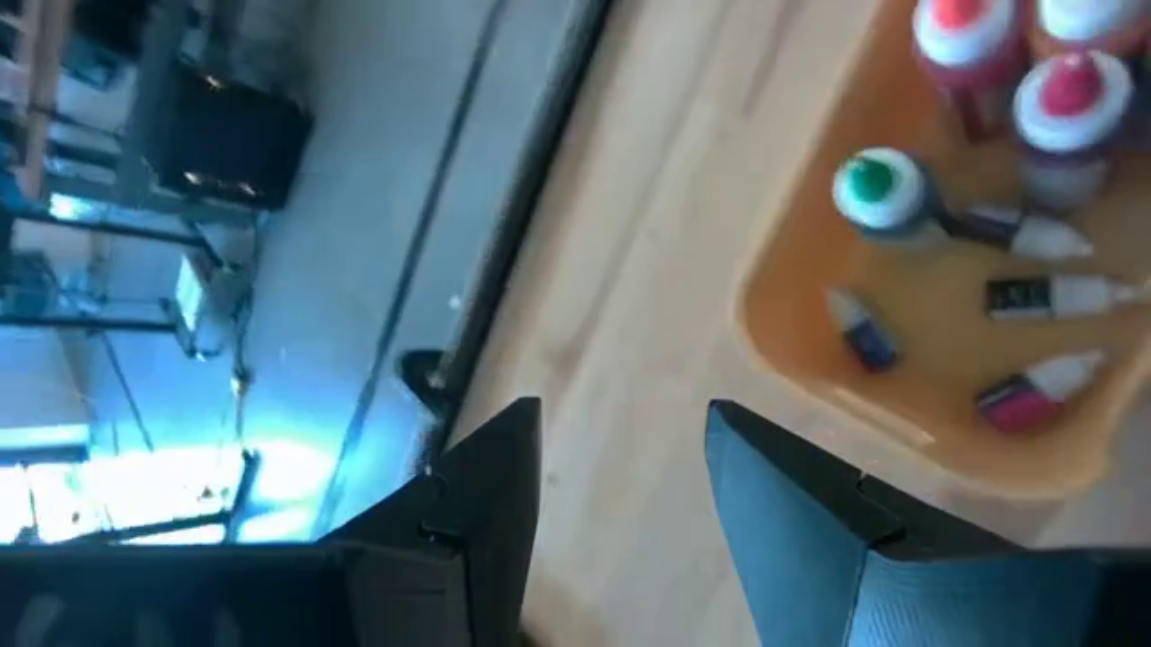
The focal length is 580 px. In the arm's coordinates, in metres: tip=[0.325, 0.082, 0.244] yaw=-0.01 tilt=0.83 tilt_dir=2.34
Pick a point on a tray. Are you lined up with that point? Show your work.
Tray: pixel (921, 286)
Spot straight below the gripper: (859, 440)
Offset right in the image: about 0.023 m
Offset up in the image: about 0.075 m
Image right, in the arm's axes = (cos(yaw), sin(yaw)) = (cos(-0.01), sin(-0.01)) = (1.000, -0.010)
Image up, in the arm's axes = (-sin(yaw), cos(yaw)) = (0.010, 1.000)
Move = offset right * image right + offset up * image up = 0.023 * (1.000, -0.010) + 0.075 * (0.010, 1.000) = (0.024, 0.075) m
Goal = tip + move = (0.325, 0.082) + (0.024, 0.075) = (0.349, 0.157) m
Distance to move = sqrt(0.024^2 + 0.075^2) = 0.079 m
Lined up (within 0.02 m)? 0.079 >= 0.02, so no
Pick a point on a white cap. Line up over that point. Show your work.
White cap: pixel (957, 45)
Spot straight below the gripper: (859, 440)
Offset right in the image: about 0.056 m
Offset up in the image: about 0.134 m
Image right, in the arm's axes = (cos(yaw), sin(yaw)) = (cos(-0.01), sin(-0.01)) = (1.000, -0.010)
Image up, in the arm's axes = (-sin(yaw), cos(yaw)) = (0.010, 1.000)
Move = offset right * image right + offset up * image up = 0.056 * (1.000, -0.010) + 0.134 * (0.010, 1.000) = (0.057, 0.133) m
Goal = tip + move = (0.325, 0.082) + (0.057, 0.133) = (0.382, 0.215) m
Distance to move = sqrt(0.057^2 + 0.133^2) = 0.145 m
Lined up to begin with (within 0.02 m)? 0.145 >= 0.02, so no
